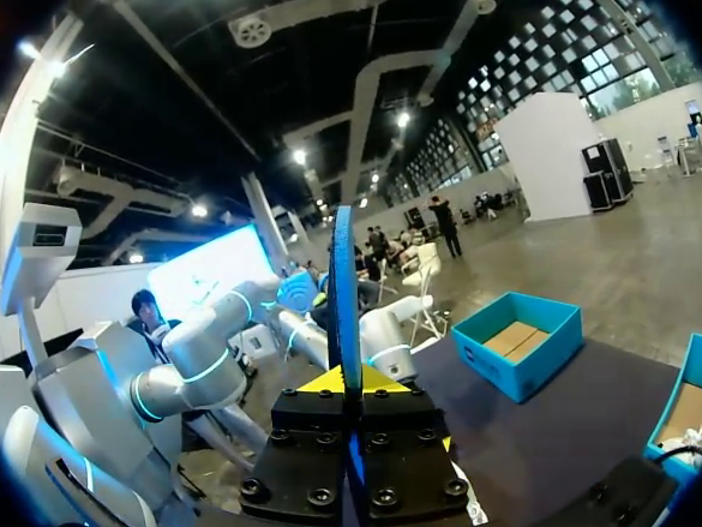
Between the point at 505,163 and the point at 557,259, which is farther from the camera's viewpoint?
the point at 505,163

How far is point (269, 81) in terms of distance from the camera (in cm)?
379.7

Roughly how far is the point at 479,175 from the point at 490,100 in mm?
2345

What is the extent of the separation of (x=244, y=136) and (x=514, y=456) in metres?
6.150

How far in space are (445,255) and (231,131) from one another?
593.1 cm

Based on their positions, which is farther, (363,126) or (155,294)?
(363,126)

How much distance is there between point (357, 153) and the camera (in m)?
6.667

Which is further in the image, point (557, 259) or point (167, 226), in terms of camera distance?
point (167, 226)

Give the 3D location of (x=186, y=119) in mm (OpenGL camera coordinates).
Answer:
(-3166, 2802, -3514)

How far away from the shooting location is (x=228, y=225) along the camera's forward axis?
250.78 inches

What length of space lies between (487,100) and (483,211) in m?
3.323

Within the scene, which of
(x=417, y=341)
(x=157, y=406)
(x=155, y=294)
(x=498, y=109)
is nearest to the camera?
(x=157, y=406)

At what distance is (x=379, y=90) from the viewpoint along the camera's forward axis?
5073mm

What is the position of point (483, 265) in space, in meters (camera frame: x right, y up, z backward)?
(2.456, -0.029, -4.258)

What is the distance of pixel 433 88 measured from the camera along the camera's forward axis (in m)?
5.355

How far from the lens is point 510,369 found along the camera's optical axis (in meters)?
0.493

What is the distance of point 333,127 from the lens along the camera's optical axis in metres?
5.778

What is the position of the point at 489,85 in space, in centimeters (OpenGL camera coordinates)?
(355.9, 469.8, -465.2)

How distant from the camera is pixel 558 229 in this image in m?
3.788

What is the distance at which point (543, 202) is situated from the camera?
15.152ft

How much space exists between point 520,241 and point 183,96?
23.529 ft

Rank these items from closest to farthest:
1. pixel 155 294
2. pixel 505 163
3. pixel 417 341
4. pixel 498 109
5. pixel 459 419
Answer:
1. pixel 459 419
2. pixel 155 294
3. pixel 417 341
4. pixel 498 109
5. pixel 505 163

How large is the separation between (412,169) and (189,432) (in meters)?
7.748
